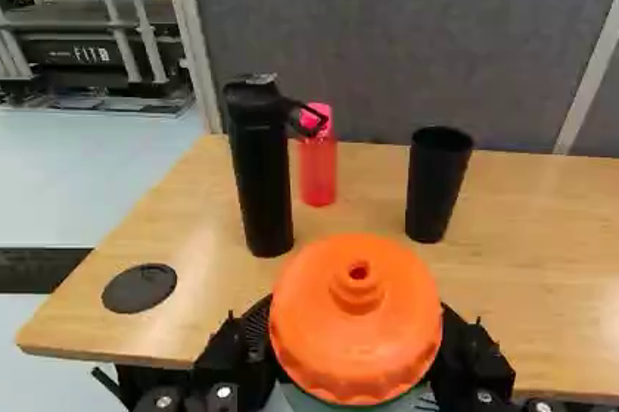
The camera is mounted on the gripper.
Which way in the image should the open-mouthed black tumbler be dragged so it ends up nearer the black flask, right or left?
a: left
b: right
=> a
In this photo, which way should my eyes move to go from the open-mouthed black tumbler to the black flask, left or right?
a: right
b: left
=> b
